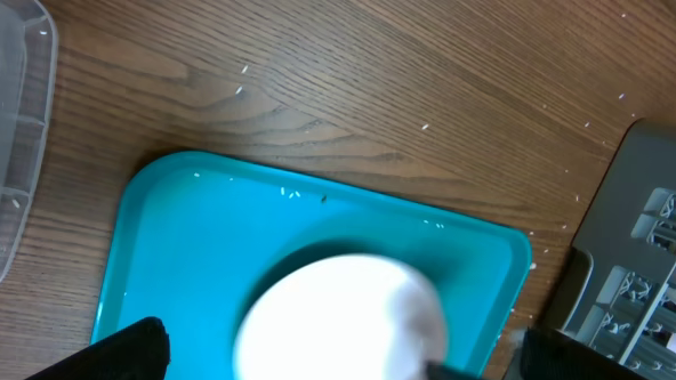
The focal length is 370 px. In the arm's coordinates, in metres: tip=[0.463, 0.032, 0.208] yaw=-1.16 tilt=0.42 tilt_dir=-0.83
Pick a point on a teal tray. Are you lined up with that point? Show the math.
Teal tray: pixel (226, 221)
Going straight down, the gripper lands at: (237, 171)
Offset right in the image ≈ -0.011 m
Offset up in the image ≈ -0.040 m
Image right, in the arm's axes = (cos(yaw), sin(yaw)) = (cos(-1.16), sin(-1.16)) = (0.399, -0.917)
Image up, in the arm's axes = (-sin(yaw), cos(yaw)) = (0.917, 0.399)
Move = offset right × image right + offset up × image up = -0.011 × (0.399, -0.917) + (-0.040) × (0.917, 0.399) = (-0.041, -0.006) m
New position = tip + move = (0.463, 0.032) + (-0.041, -0.006) = (0.422, 0.026) m
Length of the move = √((-0.041)² + (-0.006)²) = 0.041 m
Lined up (within 0.02 m)? 0.041 ≥ 0.02, so no
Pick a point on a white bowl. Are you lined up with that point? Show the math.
White bowl: pixel (343, 330)
Going straight down, the gripper lands at: (237, 171)
Offset right in the image ≈ 0.083 m
Offset up in the image ≈ -0.160 m
Image right, in the arm's axes = (cos(yaw), sin(yaw)) = (cos(-1.16), sin(-1.16)) = (0.399, -0.917)
Image up, in the arm's axes = (-sin(yaw), cos(yaw)) = (0.917, 0.399)
Move = offset right × image right + offset up × image up = 0.083 × (0.399, -0.917) + (-0.160) × (0.917, 0.399) = (-0.114, -0.140) m
New position = tip + move = (0.463, 0.032) + (-0.114, -0.140) = (0.349, -0.108) m
Length of the move = √((-0.114)² + (-0.140)²) = 0.181 m
Lined up (within 0.02 m)? 0.181 ≥ 0.02, so no
